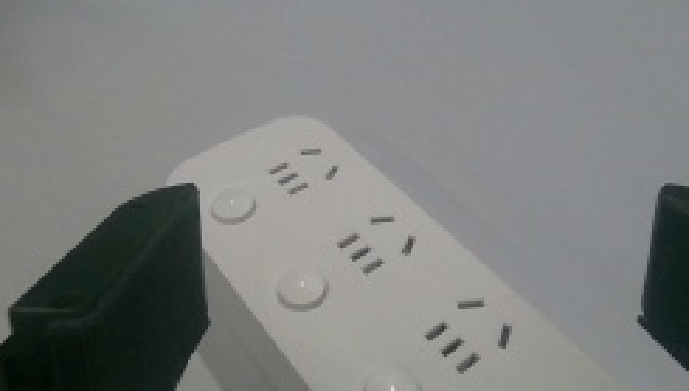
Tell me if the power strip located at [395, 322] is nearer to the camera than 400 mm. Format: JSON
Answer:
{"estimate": true}
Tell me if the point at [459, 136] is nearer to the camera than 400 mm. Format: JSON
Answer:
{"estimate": true}
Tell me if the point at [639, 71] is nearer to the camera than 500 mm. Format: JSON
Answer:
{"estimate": true}
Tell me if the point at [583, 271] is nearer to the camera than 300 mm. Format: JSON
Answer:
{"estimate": true}
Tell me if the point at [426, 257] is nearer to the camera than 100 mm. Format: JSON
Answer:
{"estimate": false}
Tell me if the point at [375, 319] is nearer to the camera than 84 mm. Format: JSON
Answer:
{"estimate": false}
